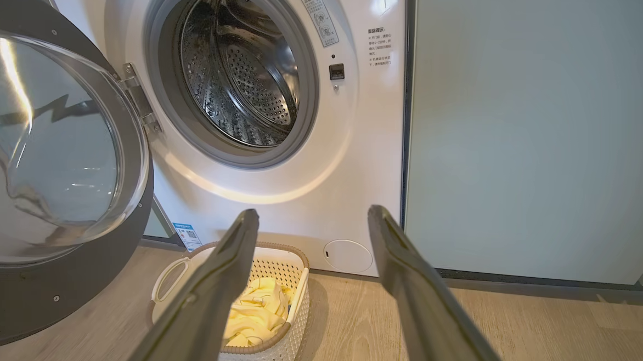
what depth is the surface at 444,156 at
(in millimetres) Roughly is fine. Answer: 424
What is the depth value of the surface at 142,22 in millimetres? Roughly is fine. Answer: 443
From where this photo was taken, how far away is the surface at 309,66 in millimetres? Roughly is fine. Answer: 411
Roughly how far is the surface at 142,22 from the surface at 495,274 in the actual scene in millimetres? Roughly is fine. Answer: 802
